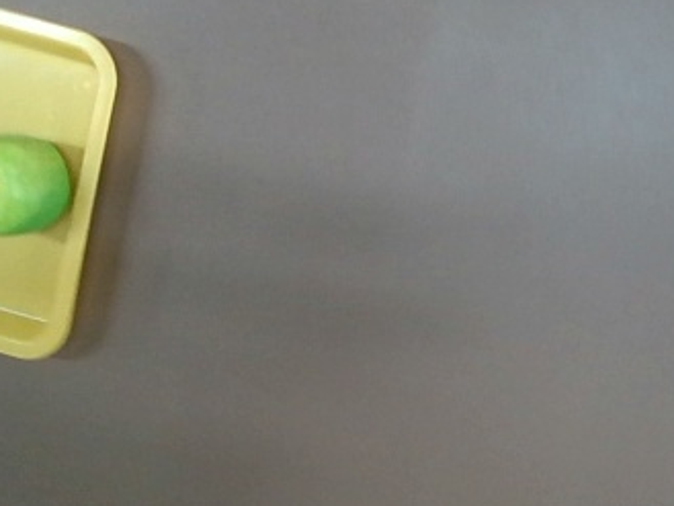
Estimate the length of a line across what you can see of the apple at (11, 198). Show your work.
True span: about 7.2 cm
Opposite edges: (11, 136), (11, 234)
Span in pixels = 234 - 136 = 98 px
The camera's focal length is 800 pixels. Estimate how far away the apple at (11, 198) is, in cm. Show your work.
Distance from the camera = focal length * true span / span in pixels = 800 * 7.2 / 98 = 58.8 cm
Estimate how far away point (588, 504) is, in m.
0.65
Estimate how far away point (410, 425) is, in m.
0.65
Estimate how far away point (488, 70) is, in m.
0.60
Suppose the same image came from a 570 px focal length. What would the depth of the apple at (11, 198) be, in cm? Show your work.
Distance from the camera = focal length * true span / span in pixels = 570 * 7.2 / 98 = 41.9 cm
